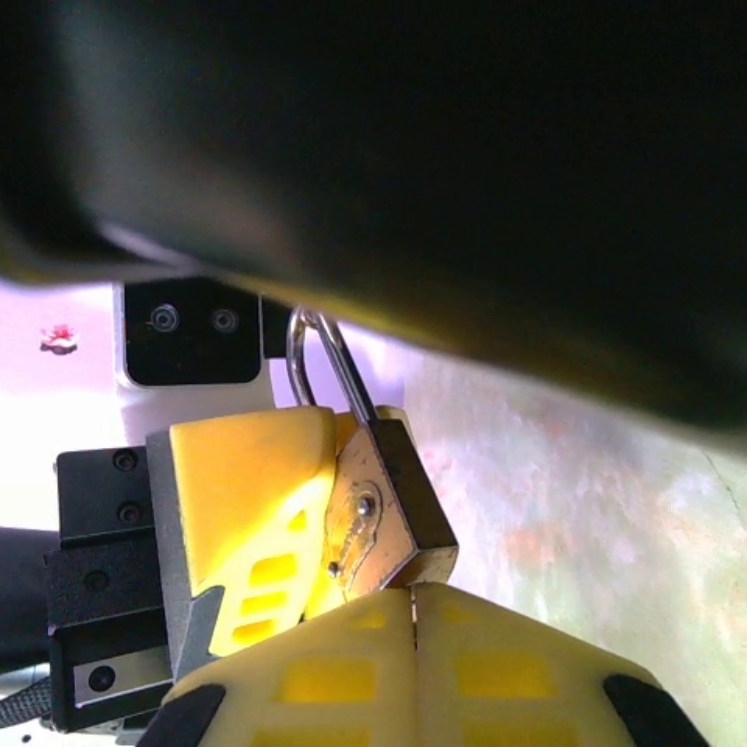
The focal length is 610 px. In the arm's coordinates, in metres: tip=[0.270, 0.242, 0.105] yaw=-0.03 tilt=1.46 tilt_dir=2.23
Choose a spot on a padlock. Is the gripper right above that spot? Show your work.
Padlock: at (396, 505)
Where the gripper would land: right of the picture
Error right in the picture ≈ 0.005 m (as if seen from straight overhead; perspective puts the point's pixel left of the landing spot)
Error up in the picture ≈ 0.015 m
Picture right, in the arm's axes = (cos(yaw), sin(yaw)) = (cos(-0.03), sin(-0.03)) = (1.000, -0.030)
Picture up, in the arm's axes = (-sin(yaw), cos(yaw)) = (0.030, 1.000)
Move = error right * picture right + error up * picture up = 0.005 * (1.000, -0.030) + 0.015 * (0.030, 1.000) = (0.005, 0.015) m
Goal = tip + move = (0.270, 0.242) + (0.005, 0.015) = (0.275, 0.257) m
Distance to move = sqrt(0.005^2 + 0.015^2) = 0.016 m
Lined up (within 0.02 m)? 0.016 < 0.02, so yes
